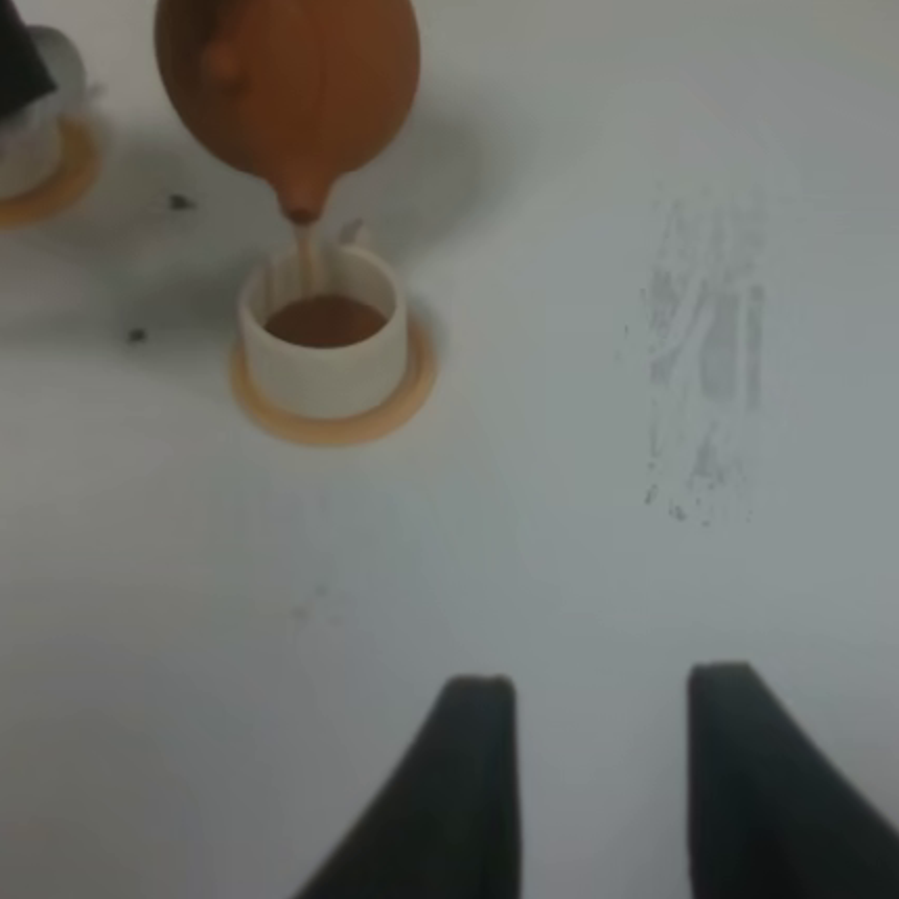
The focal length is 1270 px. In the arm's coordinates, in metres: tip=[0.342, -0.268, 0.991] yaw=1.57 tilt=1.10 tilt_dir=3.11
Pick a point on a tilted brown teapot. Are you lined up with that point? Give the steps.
Tilted brown teapot: pixel (291, 34)
Where the gripper would land, going straight down: below the image
Gap right in the image: about -0.060 m
Gap up in the image: about 0.256 m
Image right, in the arm's axes = (cos(yaw), sin(yaw)) = (cos(1.57), sin(1.57)) = (0.001, 1.000)
Image up, in the arm's axes = (-sin(yaw), cos(yaw)) = (-1.000, 0.001)
Move = gap right * image right + gap up * image up = -0.060 * (0.001, 1.000) + 0.256 * (-1.000, 0.001) = (-0.256, -0.060) m
Target = tip + move = (0.342, -0.268) + (-0.256, -0.060) = (0.086, -0.328) m
Distance to move = sqrt((-0.256)^2 + (-0.060)^2) = 0.263 m
Lined up (within 0.02 m)? 0.263 >= 0.02, so no
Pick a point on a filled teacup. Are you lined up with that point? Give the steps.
Filled teacup: pixel (318, 329)
Where the gripper would land, going straight down: below the image
Gap right in the image: about -0.062 m
Gap up in the image: about 0.262 m
Image right, in the arm's axes = (cos(yaw), sin(yaw)) = (cos(1.57), sin(1.57)) = (0.001, 1.000)
Image up, in the arm's axes = (-sin(yaw), cos(yaw)) = (-1.000, 0.001)
Move = gap right * image right + gap up * image up = -0.062 * (0.001, 1.000) + 0.262 * (-1.000, 0.001) = (-0.262, -0.062) m
Target = tip + move = (0.342, -0.268) + (-0.262, -0.062) = (0.080, -0.330) m
Distance to move = sqrt((-0.262)^2 + (-0.062)^2) = 0.269 m
Lined up (within 0.02 m)? 0.269 >= 0.02, so no
